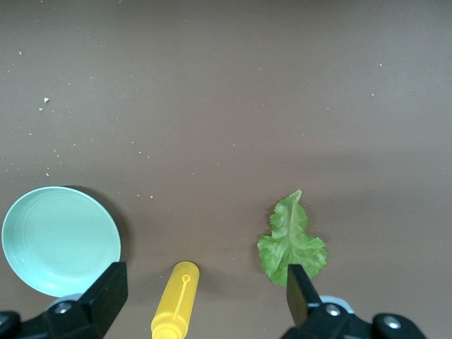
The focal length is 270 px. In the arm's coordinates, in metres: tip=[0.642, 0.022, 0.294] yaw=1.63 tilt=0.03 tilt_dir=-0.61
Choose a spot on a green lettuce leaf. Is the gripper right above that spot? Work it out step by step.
Green lettuce leaf: pixel (287, 246)
Going straight down, the gripper lands at: (223, 181)
Offset right in the image ≈ 0.108 m
Offset up in the image ≈ -0.113 m
Image right, in the arm's axes = (cos(yaw), sin(yaw)) = (cos(1.63), sin(1.63)) = (-0.059, 0.998)
Image up, in the arm's axes = (-sin(yaw), cos(yaw)) = (-0.998, -0.059)
Move = offset right × image right + offset up × image up = 0.108 × (-0.059, 0.998) + (-0.113) × (-0.998, -0.059) = (0.106, 0.114) m
Target = tip + move = (0.642, 0.022) + (0.106, 0.114) = (0.748, 0.136) m
Length of the move = √(0.106² + 0.114²) = 0.156 m
Lined up (within 0.02 m)? 0.156 ≥ 0.02, so no
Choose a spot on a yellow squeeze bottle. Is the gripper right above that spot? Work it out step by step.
Yellow squeeze bottle: pixel (170, 323)
Going straight down, the gripper lands at: (223, 181)
Offset right in the image ≈ -0.065 m
Offset up in the image ≈ -0.153 m
Image right, in the arm's axes = (cos(yaw), sin(yaw)) = (cos(1.63), sin(1.63)) = (-0.059, 0.998)
Image up, in the arm's axes = (-sin(yaw), cos(yaw)) = (-0.998, -0.059)
Move = offset right × image right + offset up × image up = -0.065 × (-0.059, 0.998) + (-0.153) × (-0.998, -0.059) = (0.157, -0.056) m
Target = tip + move = (0.642, 0.022) + (0.157, -0.056) = (0.799, -0.034) m
Length of the move = √(0.157² + (-0.056)²) = 0.167 m
Lined up (within 0.02 m)? 0.167 ≥ 0.02, so no
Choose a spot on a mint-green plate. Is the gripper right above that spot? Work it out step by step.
Mint-green plate: pixel (60, 236)
Going straight down, the gripper lands at: (223, 181)
Offset right in the image ≈ -0.284 m
Offset up in the image ≈ -0.091 m
Image right, in the arm's axes = (cos(yaw), sin(yaw)) = (cos(1.63), sin(1.63)) = (-0.059, 0.998)
Image up, in the arm's axes = (-sin(yaw), cos(yaw)) = (-0.998, -0.059)
Move = offset right × image right + offset up × image up = -0.284 × (-0.059, 0.998) + (-0.091) × (-0.998, -0.059) = (0.108, -0.278) m
Target = tip + move = (0.642, 0.022) + (0.108, -0.278) = (0.750, -0.256) m
Length of the move = √(0.108² + (-0.278)²) = 0.298 m
Lined up (within 0.02 m)? 0.298 ≥ 0.02, so no
